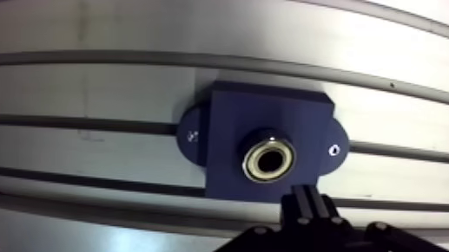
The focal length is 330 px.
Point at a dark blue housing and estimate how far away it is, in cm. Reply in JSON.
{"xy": [234, 113], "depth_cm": 19.7}
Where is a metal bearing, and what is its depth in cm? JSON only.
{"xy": [268, 160], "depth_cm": 20.7}
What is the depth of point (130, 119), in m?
0.221
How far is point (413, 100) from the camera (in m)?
0.218
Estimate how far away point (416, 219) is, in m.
0.272
